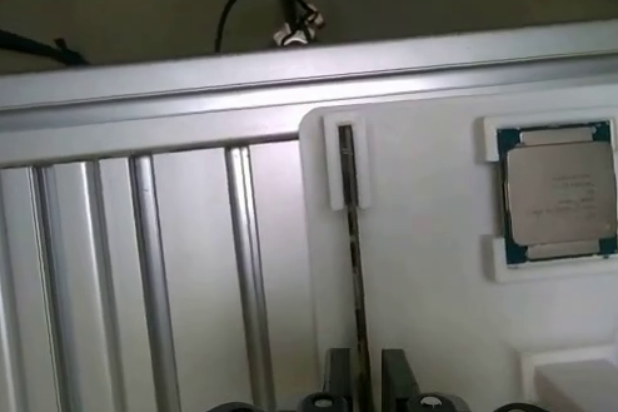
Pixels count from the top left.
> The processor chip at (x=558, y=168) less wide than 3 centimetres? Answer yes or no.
No.
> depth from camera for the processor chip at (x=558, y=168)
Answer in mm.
Around 188 millimetres.
